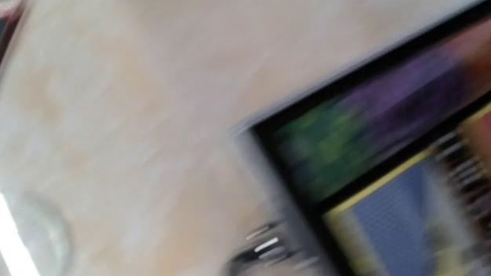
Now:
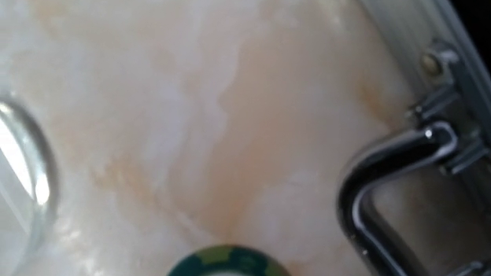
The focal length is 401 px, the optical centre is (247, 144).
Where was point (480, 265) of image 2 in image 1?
out of view
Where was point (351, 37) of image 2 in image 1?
[235, 190]
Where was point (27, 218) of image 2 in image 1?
out of view
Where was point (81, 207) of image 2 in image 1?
[81, 273]
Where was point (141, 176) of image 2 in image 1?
[116, 259]
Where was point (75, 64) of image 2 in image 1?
[85, 196]
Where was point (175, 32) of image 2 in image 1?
[139, 183]
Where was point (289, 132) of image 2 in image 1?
[197, 241]
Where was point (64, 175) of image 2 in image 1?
[73, 255]
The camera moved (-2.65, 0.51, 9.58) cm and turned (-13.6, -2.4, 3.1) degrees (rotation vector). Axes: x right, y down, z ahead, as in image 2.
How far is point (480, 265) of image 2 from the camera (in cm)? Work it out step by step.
Match in image 1: out of view, so can't triangulate
Depth by eye ≈ 9.6 cm
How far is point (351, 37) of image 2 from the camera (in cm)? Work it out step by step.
Match in image 1: (235, 190)
Lens distortion: small
With the camera's turn undone = (235, 190) rotated by (13.6, 2.4, -3.1) degrees = (252, 95)
Shift in x = 252 - 351 = -99 px
Pixels from centre = 252 - 247 = 5 px
Depth = (focal length · move right - pixels from centre · move ahead) / shift = (401 · (-2.65) - 5 · 9.58) / (-99) = (-1062.65 - 47.9) / (-99) = -1110.55 / (-99) = 11.2 cm
